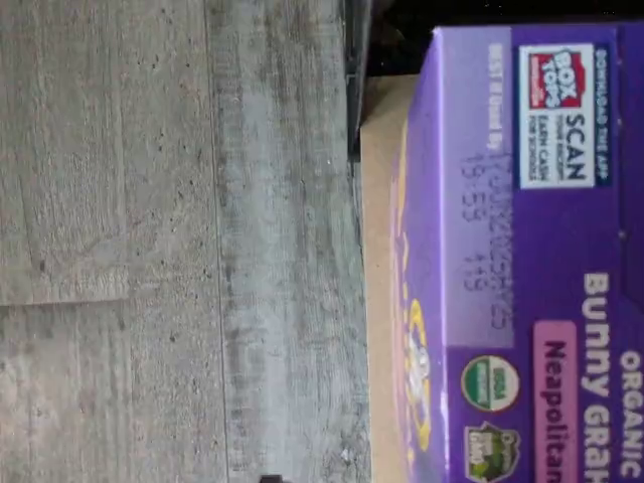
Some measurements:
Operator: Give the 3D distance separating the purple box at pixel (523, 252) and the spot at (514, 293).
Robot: 7 millimeters.
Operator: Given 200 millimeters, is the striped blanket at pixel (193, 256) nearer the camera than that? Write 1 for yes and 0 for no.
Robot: No striped blanket visible.
